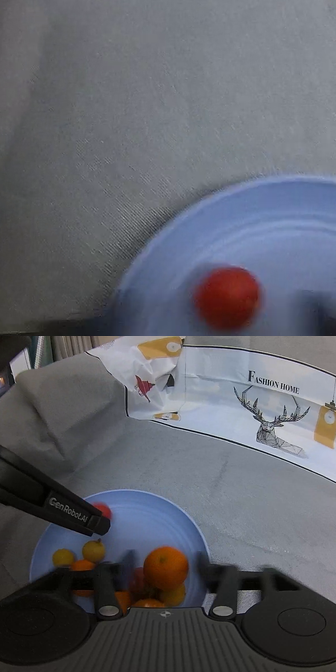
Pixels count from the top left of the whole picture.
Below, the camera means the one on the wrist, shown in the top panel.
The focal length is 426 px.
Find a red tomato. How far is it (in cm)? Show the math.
Pixel: (227, 298)
Edge pixels: (193, 299), (260, 299)
Size in the image = 260 − 193 = 67 px
Real size ≈ 3.0 cm
Distance from the camera = focal length × real size / size in the image = 426 × 3.0 / 67 = 19.1 cm
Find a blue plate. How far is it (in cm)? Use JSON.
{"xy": [288, 208], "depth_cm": 21.2}
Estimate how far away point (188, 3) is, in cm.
29.3
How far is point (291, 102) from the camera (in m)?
0.262
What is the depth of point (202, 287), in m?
0.190
